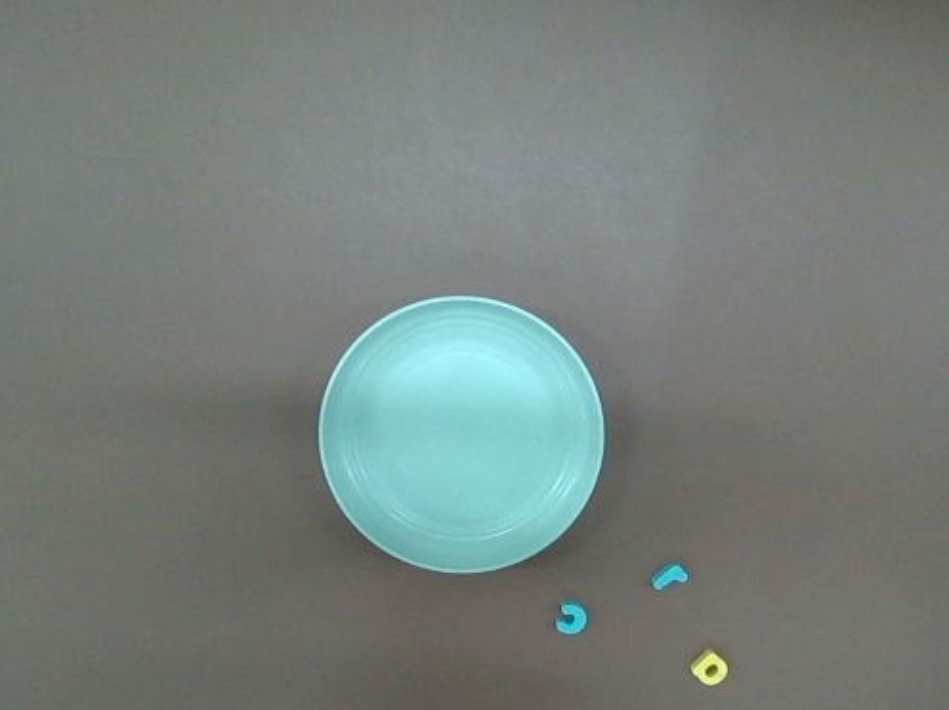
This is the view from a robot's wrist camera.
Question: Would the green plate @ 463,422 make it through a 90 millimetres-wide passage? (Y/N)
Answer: N

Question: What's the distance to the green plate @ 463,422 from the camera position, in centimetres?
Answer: 53.4

